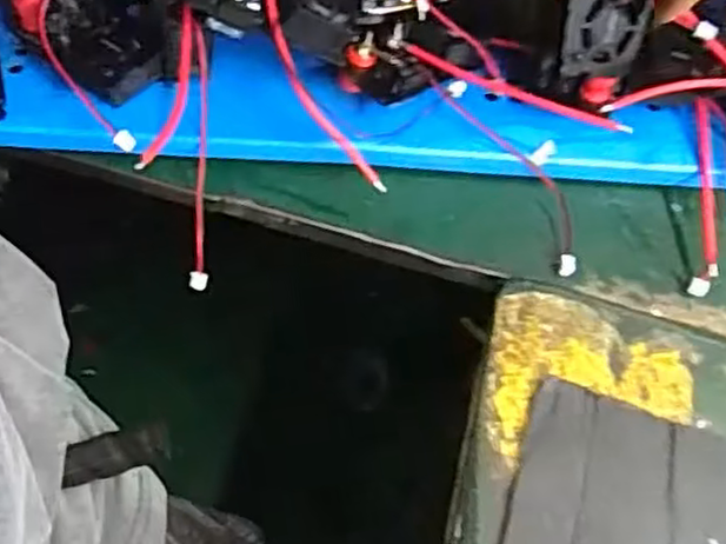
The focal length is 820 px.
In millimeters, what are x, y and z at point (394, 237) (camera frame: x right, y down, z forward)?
(16, -19, 444)

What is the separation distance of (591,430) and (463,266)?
10.3cm

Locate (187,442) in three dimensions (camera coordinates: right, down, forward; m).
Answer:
(-0.191, 0.183, 0.889)

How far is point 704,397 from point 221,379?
1.826 ft

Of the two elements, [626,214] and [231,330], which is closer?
[626,214]

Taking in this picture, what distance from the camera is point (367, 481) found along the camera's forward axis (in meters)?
0.88

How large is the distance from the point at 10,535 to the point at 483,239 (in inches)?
10.60

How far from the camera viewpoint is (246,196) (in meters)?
0.45

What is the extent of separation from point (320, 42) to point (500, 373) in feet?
0.63

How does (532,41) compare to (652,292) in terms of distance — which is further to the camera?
(532,41)

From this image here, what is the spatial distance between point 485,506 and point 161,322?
0.54 metres

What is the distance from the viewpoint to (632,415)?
15.76 inches

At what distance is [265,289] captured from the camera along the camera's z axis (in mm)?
825

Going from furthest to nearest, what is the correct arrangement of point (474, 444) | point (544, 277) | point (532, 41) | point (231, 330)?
1. point (231, 330)
2. point (532, 41)
3. point (544, 277)
4. point (474, 444)

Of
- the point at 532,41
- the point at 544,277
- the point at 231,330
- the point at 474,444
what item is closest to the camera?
the point at 474,444

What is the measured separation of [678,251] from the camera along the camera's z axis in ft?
1.51

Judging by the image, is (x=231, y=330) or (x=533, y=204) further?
(x=231, y=330)

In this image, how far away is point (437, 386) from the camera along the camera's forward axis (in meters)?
0.84

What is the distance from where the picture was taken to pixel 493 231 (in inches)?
17.64

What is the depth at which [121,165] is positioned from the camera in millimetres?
446

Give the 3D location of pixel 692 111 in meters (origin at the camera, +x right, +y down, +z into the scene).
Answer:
(0.184, -0.092, 0.482)

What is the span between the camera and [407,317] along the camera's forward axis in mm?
822

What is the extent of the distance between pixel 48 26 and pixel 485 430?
30.3 centimetres
